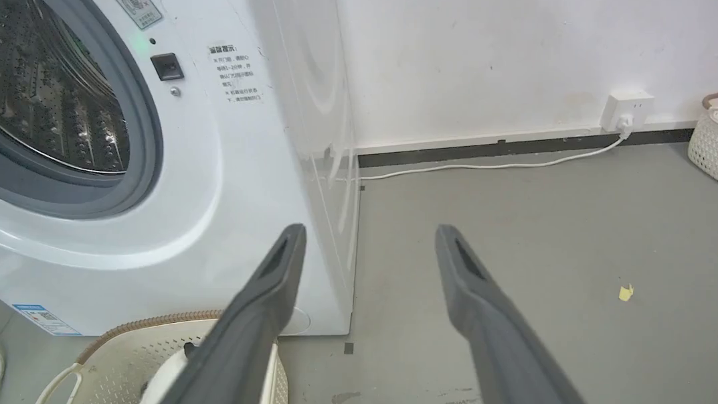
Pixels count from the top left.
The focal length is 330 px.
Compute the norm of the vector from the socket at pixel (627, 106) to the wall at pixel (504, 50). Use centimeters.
34.9 cm
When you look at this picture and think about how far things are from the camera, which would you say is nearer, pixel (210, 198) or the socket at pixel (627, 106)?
pixel (210, 198)
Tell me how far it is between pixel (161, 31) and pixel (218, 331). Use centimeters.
29.8 cm
